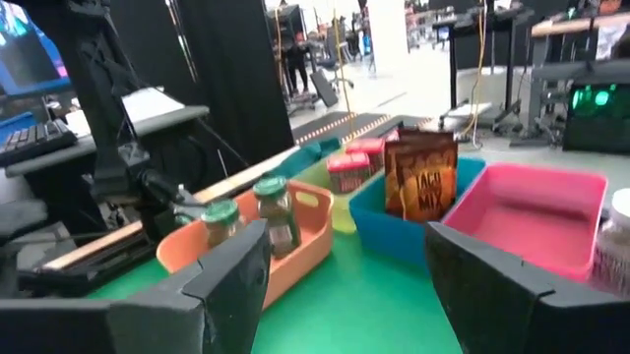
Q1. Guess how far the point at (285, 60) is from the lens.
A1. Around 474.6 centimeters.

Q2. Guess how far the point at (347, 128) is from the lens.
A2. Around 372.1 centimeters.

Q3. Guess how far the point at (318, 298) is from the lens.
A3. Around 37.2 centimeters.

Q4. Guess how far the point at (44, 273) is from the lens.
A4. Around 42.9 centimeters.

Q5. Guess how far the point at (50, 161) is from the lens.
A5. Around 66.1 centimeters.

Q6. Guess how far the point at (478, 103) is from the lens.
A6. Around 321.6 centimeters.

